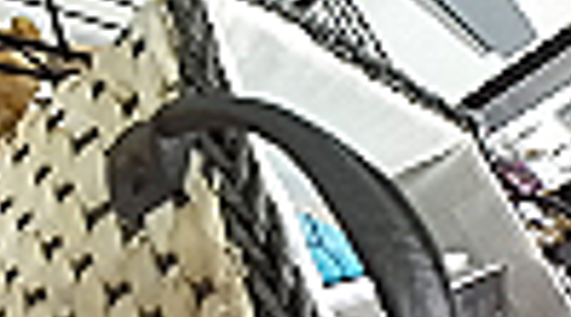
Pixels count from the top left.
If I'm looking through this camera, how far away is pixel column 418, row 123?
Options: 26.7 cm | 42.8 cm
42.8 cm
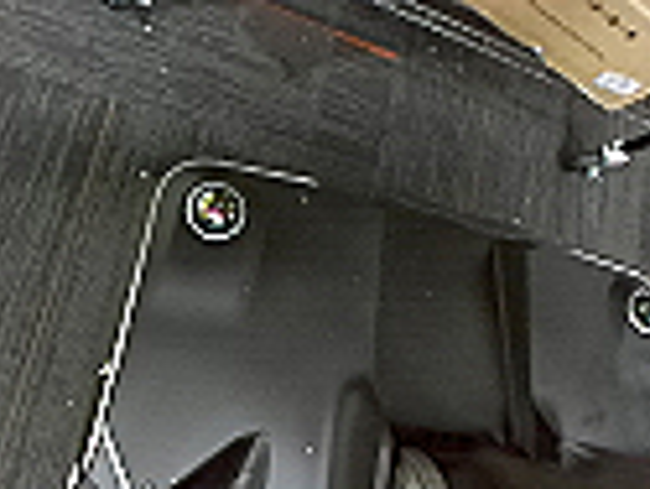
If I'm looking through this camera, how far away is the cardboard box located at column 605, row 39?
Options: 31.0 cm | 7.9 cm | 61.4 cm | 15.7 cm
61.4 cm
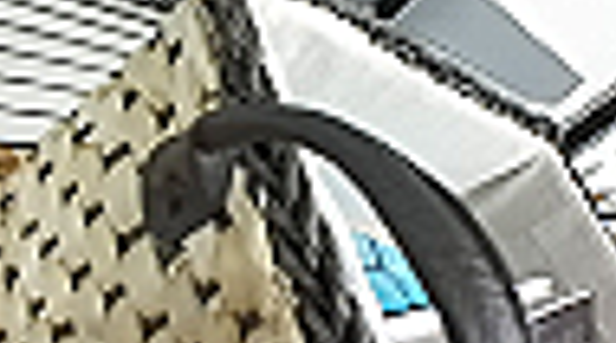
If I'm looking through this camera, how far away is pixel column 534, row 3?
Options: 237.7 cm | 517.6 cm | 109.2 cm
109.2 cm
